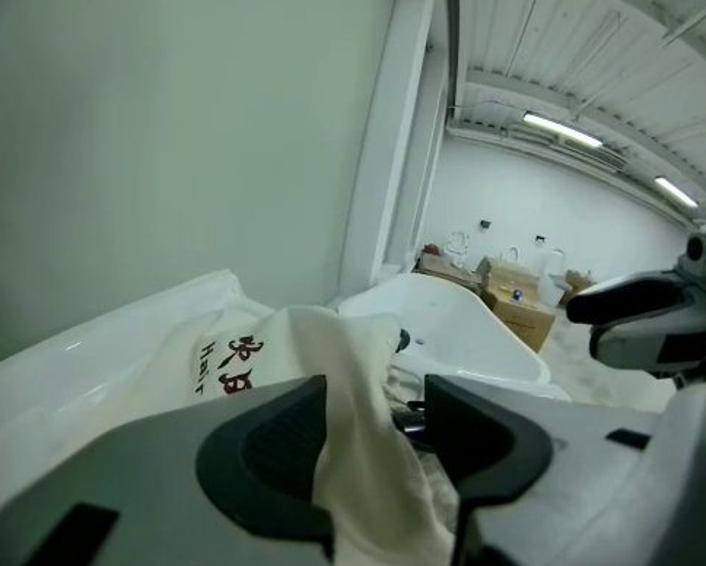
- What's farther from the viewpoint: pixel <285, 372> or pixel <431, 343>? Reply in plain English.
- As for pixel <285, 372> and pixel <431, 343>, the farther away is pixel <431, 343>.
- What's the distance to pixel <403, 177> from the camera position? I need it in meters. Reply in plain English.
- In this image, the depth of pixel <403, 177> is roughly 1.89 m.
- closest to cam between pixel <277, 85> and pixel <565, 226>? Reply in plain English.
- Of pixel <277, 85> and pixel <565, 226>, the one in front from the camera's view is pixel <277, 85>.
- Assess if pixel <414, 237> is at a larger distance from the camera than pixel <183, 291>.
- Yep.
